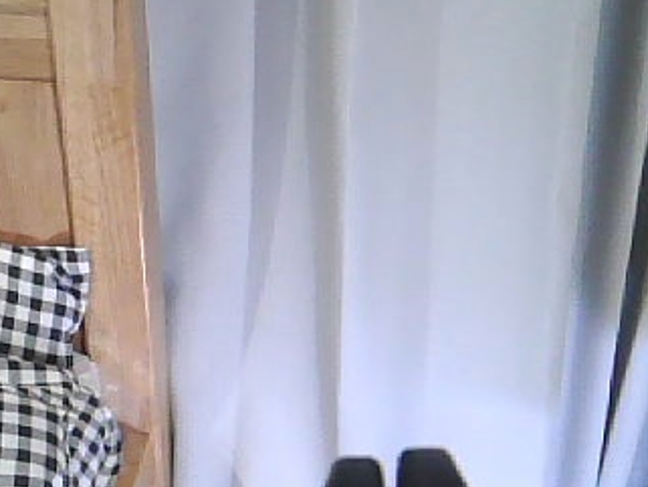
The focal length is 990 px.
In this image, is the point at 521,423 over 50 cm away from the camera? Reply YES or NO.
YES
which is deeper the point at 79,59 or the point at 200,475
The point at 200,475
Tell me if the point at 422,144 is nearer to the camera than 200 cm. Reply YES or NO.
YES
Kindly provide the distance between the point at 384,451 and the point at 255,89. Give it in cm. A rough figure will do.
39 cm
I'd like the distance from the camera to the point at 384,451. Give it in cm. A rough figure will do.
102 cm
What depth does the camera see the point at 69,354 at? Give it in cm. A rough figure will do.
89 cm
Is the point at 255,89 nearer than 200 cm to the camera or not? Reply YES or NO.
YES
